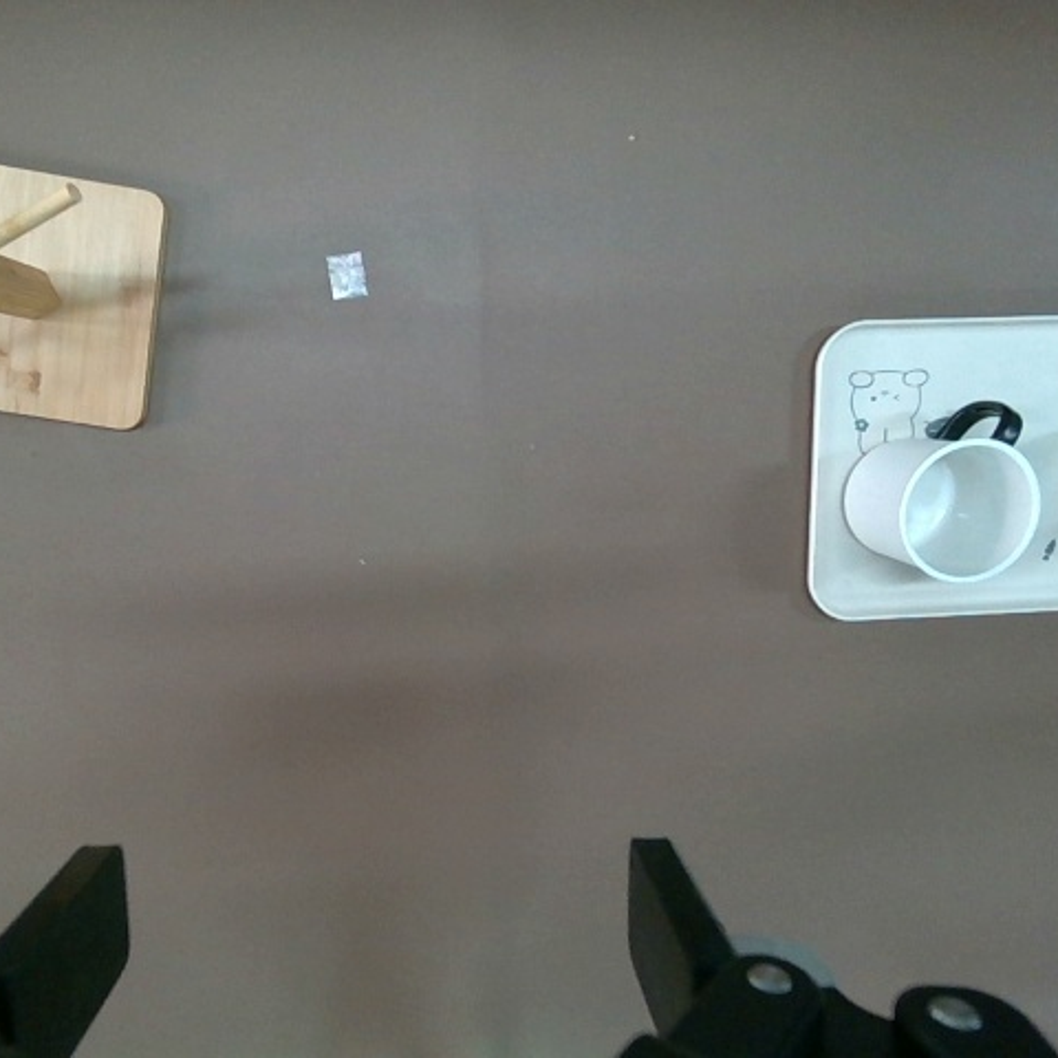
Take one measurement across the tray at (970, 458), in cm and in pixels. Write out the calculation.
Real size ≈ 21.9 cm
Edge pixels: (970, 320), (970, 613)
Apparent size = 613 - 320 = 293 px
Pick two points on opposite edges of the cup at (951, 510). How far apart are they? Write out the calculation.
Real size ≈ 10.2 cm
Edge pixels: (919, 439), (983, 579)
Apparent size = √((983 - 919)² + (579 - 439)²) = 154 px
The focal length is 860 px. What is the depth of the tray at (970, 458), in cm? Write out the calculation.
Distance = focal length · real size / apparent size = 860 · 21.9 / 293 = 64.3 cm
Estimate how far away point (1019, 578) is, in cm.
64.8
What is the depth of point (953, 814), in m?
0.68
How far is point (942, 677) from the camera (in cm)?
66.0
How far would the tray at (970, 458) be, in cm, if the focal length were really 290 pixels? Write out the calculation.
Distance = focal length · real size / apparent size = 290 · 21.9 / 293 = 21.7 cm
